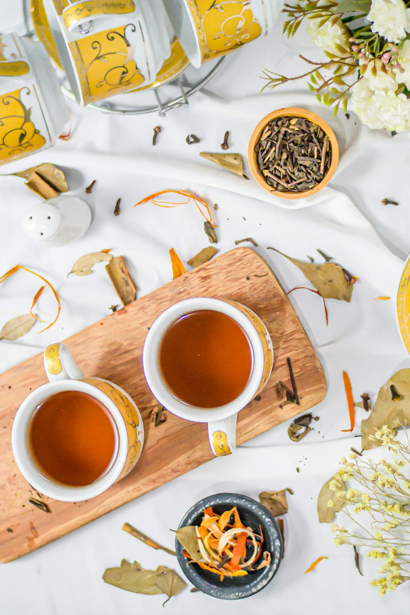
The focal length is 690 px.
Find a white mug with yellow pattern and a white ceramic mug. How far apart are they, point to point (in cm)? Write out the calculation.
White mug with yellow pattern: pixel (252, 388), depth ~ 47.0 cm
White ceramic mug: pixel (111, 402), depth ~ 48.7 cm
Difference across the image ~ 9.9 cm
Depth difference = 48.7 - 47.0 = 1.7 cm
Straight-line distance = sqrt(difference across the image**2 + depth difference**2) = sqrt(9.9**2 + 1.7**2) = 10.0 cm
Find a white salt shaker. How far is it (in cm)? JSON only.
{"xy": [56, 220], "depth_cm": 52.9}
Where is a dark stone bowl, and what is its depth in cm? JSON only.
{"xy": [249, 520], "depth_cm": 53.6}
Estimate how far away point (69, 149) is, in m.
0.567
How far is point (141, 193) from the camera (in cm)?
56.4
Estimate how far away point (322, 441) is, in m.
0.552
